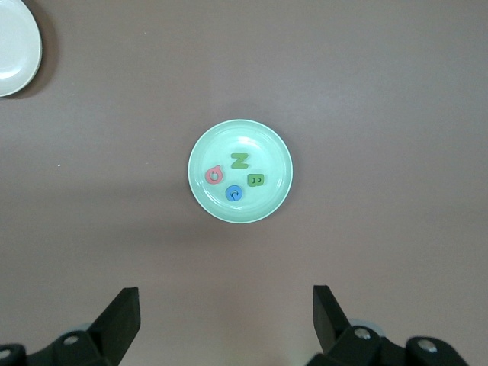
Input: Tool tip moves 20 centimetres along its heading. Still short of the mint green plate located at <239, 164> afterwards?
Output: Yes.
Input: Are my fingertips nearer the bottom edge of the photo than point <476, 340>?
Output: No.
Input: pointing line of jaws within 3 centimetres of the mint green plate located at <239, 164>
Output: No.
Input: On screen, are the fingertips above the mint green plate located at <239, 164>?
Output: No.
